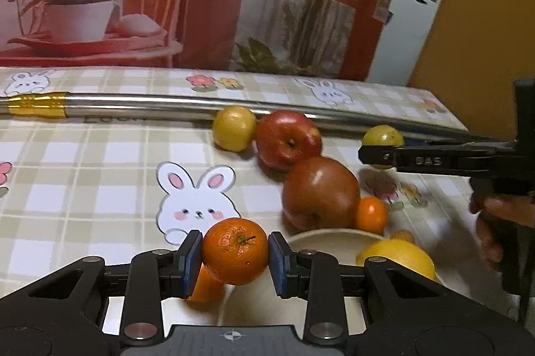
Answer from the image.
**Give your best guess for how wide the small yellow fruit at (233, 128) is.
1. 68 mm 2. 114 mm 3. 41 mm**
3.

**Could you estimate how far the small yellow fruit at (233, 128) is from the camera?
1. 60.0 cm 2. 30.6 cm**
2.

